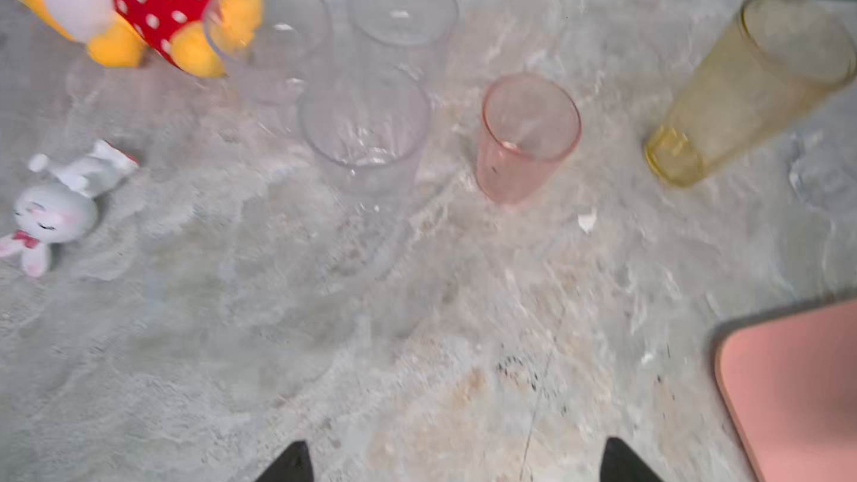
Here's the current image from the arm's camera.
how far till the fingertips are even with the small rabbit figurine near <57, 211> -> Estimated 18.3 centimetres.
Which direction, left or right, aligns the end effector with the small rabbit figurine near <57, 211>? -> It's left for the small rabbit figurine near <57, 211>.
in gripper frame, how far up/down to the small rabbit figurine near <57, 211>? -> Move the gripper 2.2 centimetres down.
